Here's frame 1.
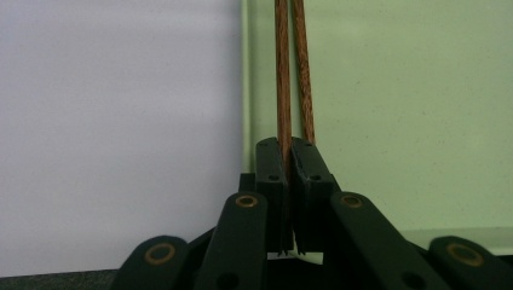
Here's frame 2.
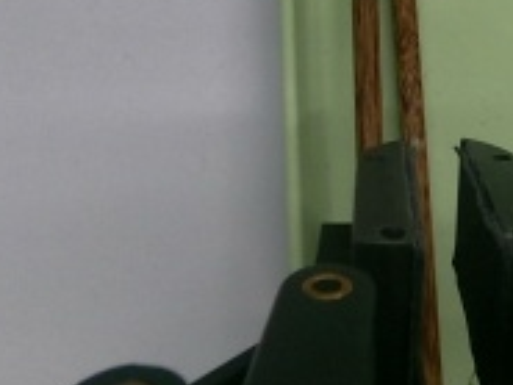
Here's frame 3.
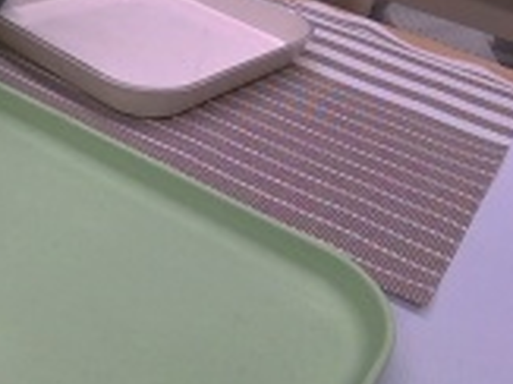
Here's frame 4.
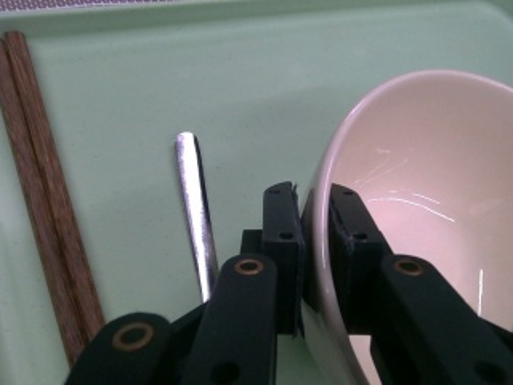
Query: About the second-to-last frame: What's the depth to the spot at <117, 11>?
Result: 0.407 m
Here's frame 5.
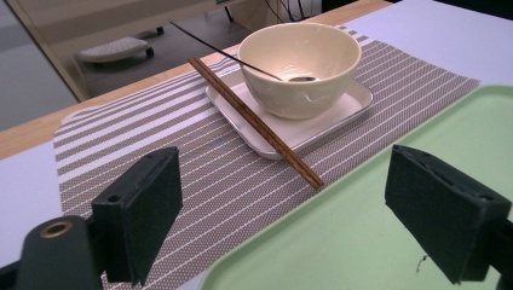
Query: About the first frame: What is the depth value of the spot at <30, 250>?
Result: 0.101 m
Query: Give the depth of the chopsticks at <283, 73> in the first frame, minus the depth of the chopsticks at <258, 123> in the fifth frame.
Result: -0.143 m
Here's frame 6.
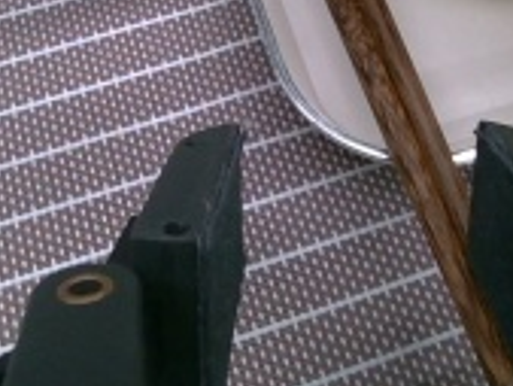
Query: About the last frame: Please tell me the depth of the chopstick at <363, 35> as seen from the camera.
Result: 0.128 m
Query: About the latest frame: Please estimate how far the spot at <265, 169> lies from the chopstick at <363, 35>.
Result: 0.036 m
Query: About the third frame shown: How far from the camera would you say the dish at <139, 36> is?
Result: 0.383 m
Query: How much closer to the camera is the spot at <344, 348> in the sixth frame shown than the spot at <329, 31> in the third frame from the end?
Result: 0.073 m
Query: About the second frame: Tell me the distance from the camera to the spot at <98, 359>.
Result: 0.126 m
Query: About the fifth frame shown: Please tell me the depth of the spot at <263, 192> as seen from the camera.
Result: 0.227 m
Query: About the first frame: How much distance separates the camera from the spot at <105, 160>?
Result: 0.113 m
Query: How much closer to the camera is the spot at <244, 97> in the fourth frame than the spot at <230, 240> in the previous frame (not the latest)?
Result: 0.031 m
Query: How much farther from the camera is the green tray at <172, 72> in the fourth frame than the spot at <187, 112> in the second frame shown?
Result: 0.025 m
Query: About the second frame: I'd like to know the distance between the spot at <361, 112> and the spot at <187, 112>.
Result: 0.039 m
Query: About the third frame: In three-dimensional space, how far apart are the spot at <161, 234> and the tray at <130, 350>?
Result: 0.056 m
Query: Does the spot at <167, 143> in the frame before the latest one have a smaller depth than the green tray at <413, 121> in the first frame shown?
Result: no
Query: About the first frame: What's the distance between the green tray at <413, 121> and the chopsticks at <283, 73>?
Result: 0.078 m
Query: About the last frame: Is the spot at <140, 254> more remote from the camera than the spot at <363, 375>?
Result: no
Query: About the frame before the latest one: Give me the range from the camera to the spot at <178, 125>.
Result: 0.297 m
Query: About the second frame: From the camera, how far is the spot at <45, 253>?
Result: 0.133 m
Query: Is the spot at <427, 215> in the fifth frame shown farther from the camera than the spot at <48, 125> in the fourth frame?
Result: no
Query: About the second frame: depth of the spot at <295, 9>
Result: 0.143 m
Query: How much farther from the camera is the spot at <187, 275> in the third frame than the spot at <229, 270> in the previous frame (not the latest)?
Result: 0.050 m
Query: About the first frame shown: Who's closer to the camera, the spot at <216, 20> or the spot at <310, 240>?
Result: the spot at <310, 240>
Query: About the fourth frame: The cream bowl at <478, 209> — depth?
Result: 0.143 m
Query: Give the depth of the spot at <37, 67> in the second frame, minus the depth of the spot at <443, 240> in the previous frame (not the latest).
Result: 0.072 m
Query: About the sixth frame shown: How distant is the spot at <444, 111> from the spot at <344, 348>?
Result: 0.056 m
